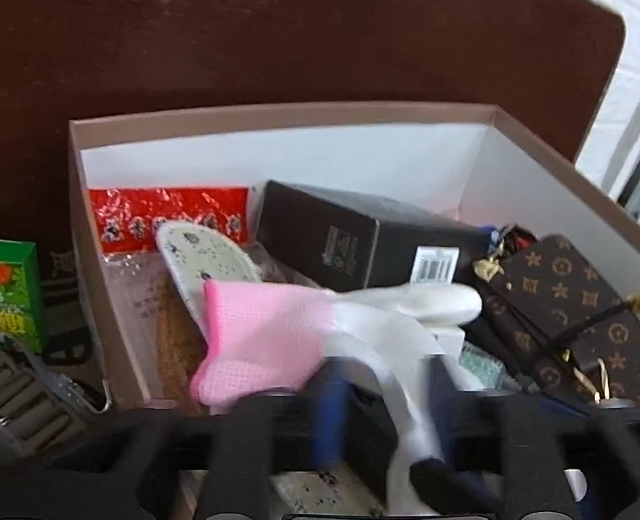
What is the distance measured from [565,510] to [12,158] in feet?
0.921

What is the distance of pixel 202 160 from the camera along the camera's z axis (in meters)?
0.291

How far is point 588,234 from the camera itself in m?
0.330

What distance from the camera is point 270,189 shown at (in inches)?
12.73

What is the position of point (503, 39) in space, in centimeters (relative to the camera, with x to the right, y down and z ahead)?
(13.1, -16.1, 35.8)

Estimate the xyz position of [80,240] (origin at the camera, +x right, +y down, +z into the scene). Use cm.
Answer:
(-11.0, -0.8, 23.3)

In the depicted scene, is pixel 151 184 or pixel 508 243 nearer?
pixel 151 184

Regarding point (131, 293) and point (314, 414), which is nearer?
point (314, 414)

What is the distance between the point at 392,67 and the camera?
0.330 metres

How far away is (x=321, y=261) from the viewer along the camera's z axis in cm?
28.5

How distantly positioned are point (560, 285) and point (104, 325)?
0.800 feet

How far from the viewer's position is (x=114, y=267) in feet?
0.885

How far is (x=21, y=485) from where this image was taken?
2.66 inches

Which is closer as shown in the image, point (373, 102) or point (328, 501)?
point (328, 501)

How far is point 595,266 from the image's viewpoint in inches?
12.78

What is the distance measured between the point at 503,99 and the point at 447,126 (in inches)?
2.68

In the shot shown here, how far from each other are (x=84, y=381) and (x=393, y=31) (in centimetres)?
27.1

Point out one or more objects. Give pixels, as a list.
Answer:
- glove [263,335]
